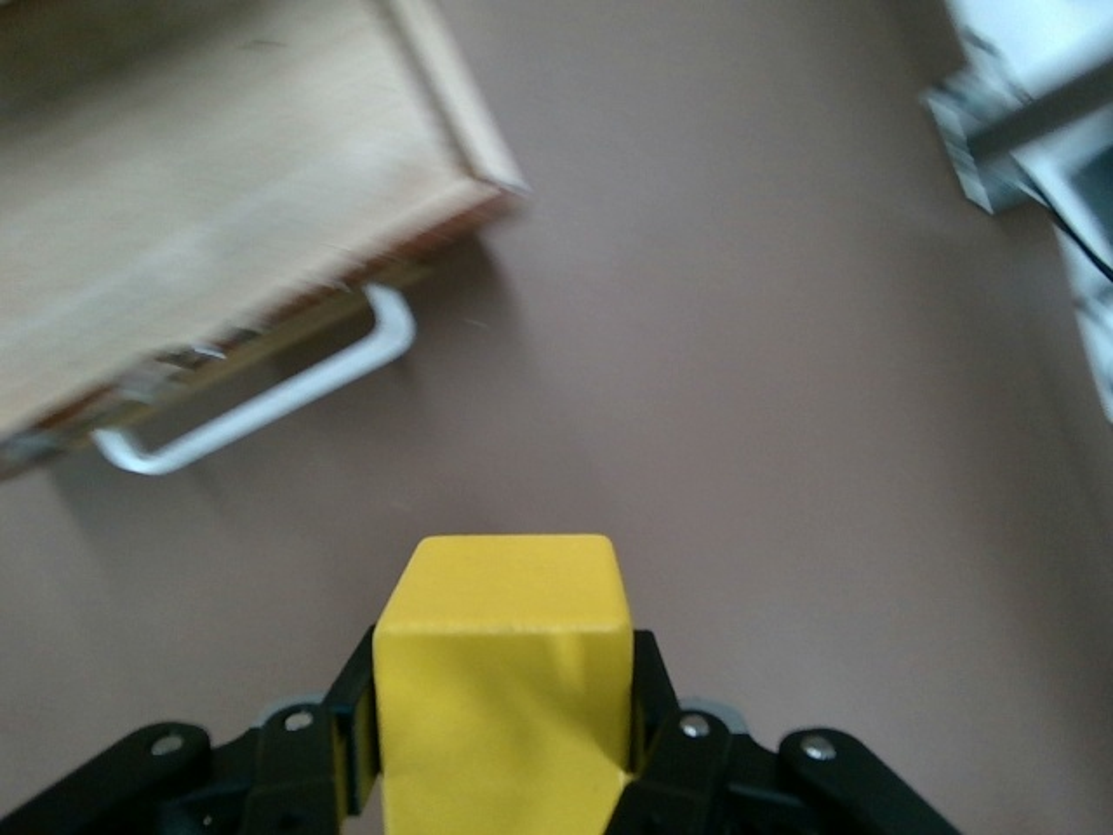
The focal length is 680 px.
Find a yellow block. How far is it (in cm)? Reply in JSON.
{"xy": [505, 634], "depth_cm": 12.8}
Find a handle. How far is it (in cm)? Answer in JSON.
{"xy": [395, 329], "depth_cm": 35.5}
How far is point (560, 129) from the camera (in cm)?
48.3
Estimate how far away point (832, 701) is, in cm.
52.0
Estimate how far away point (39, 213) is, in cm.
35.2
